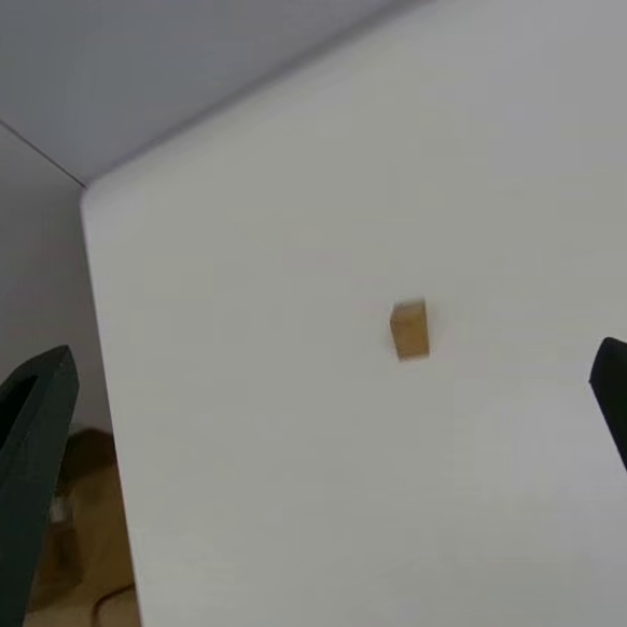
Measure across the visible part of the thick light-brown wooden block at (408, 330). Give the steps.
Actual size: about 4.5 cm
Opposite edges: (406, 301), (411, 358)
Size in the image = sqrt((411 - 406)^2 + (358 - 301)^2) = 57 px
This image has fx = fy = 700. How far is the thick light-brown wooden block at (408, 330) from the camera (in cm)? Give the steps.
Distance from the camera = focal length * actual size / size in the image = 700 * 4.5 / 57 = 55.3 cm
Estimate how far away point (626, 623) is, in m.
0.44
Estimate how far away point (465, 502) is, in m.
0.50
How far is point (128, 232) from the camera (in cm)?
71.0
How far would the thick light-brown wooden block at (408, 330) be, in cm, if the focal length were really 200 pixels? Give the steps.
Distance from the camera = focal length * actual size / size in the image = 200 * 4.5 / 57 = 15.8 cm
